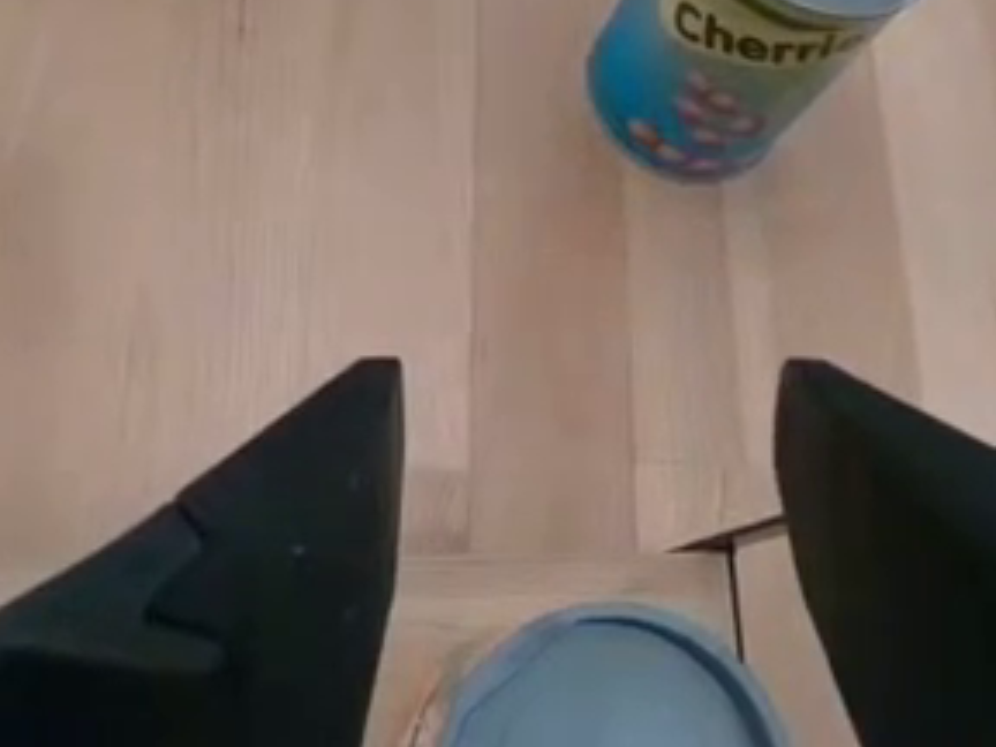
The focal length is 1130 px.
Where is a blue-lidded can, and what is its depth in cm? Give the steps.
Location: (596, 738)
Edge pixels: (409, 729), (779, 729)
Size in pixels = 779 - 409 = 370 px
True size ≈ 6.6 cm
Depth = focal length × true size / size in pixels = 1130 × 6.6 / 370 = 20.2 cm
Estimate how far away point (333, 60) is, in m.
0.350
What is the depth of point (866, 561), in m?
0.085
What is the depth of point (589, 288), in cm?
33.7
